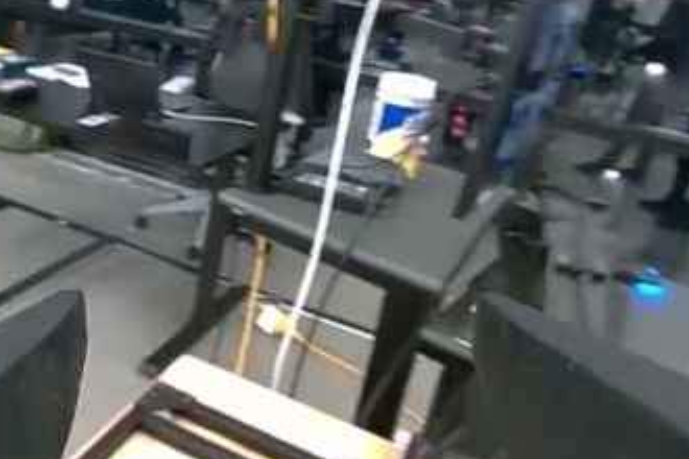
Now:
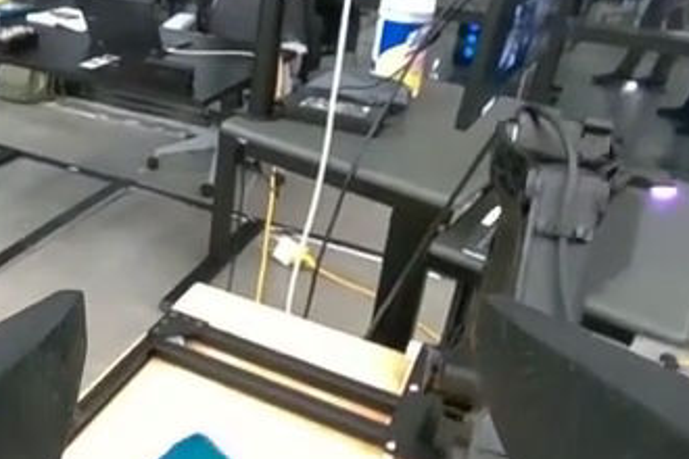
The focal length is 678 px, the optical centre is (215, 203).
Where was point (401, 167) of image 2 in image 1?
[396, 250]
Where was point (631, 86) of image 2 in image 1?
[613, 175]
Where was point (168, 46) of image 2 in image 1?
[166, 109]
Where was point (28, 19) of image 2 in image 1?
[29, 72]
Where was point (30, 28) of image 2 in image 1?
[31, 81]
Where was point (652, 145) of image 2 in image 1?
[633, 235]
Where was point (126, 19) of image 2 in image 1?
[128, 81]
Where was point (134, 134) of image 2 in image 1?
[125, 191]
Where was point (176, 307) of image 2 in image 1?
[163, 379]
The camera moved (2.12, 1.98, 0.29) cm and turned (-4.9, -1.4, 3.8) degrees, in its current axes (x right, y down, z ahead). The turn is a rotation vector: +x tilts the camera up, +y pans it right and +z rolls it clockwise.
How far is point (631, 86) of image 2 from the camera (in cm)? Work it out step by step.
In image 1: (613, 175)
Lens distortion: small
With the camera's turn undone = (613, 175) rotated by (4.9, 1.4, -3.8) degrees = (635, 88)
Parallax in x = 635 - 631 = 4 px, too small to triangulate
Depth ≈ 322.1 cm
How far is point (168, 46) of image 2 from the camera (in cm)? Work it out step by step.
In image 1: (166, 109)
Lens distortion: small
With the camera's turn undone = (166, 109) rotated by (4.9, 1.4, -3.8) degrees = (174, 52)
Parallax in x = 174 - 168 = 6 px, too small to triangulate
Depth ≈ 239.7 cm
